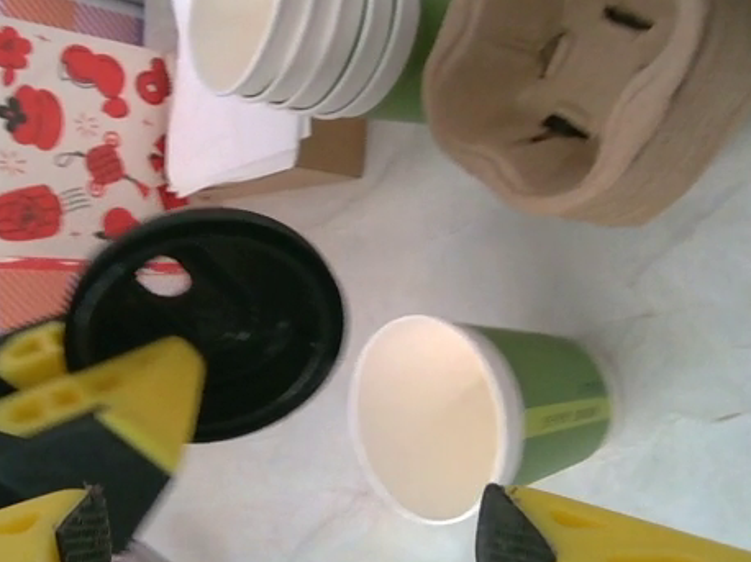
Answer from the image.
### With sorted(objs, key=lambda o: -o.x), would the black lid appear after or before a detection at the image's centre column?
after

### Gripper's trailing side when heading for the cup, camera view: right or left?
left

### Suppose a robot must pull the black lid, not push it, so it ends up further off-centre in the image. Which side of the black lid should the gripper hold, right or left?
left

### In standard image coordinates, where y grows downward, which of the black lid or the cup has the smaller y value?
the black lid

